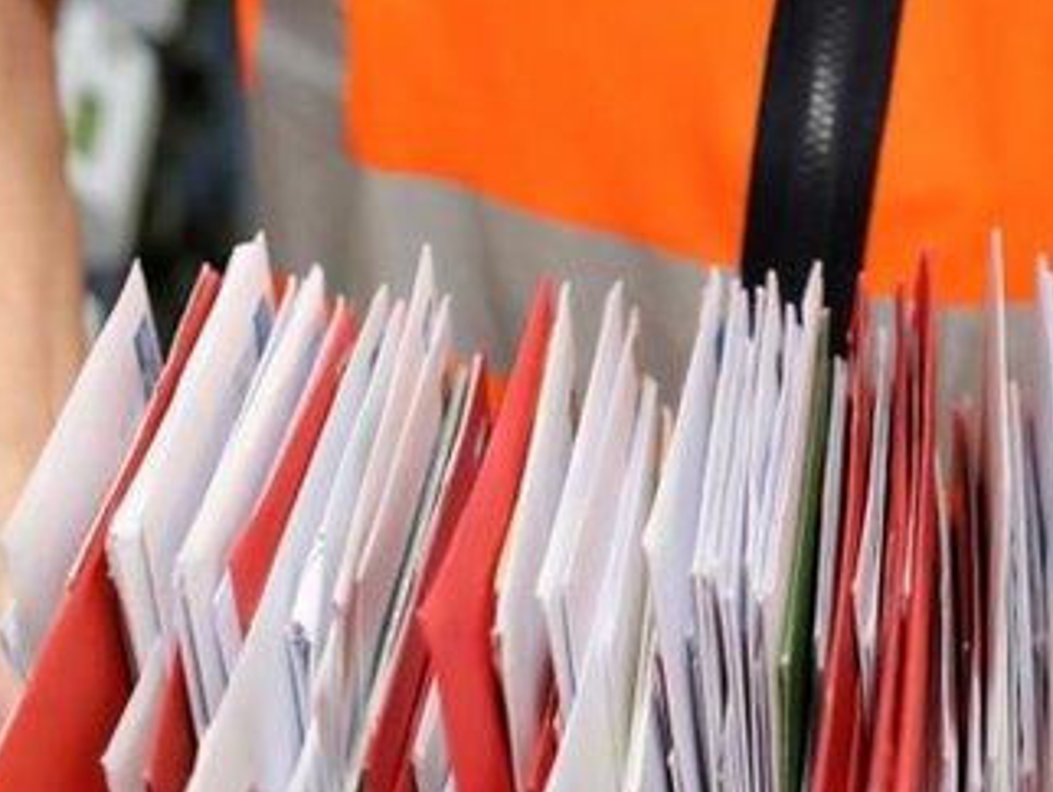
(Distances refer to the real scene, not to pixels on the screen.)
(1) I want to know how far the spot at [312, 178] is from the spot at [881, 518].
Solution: Best guess: 45.8 cm.
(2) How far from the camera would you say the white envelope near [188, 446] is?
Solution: Roughly 93.4 cm.
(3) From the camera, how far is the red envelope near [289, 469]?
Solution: That's 94.0 cm.
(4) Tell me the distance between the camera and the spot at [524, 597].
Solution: Around 90.3 cm.
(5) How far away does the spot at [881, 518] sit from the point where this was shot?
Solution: Estimated at 95.7 cm.
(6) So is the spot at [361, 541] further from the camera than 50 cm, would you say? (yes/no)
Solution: Yes
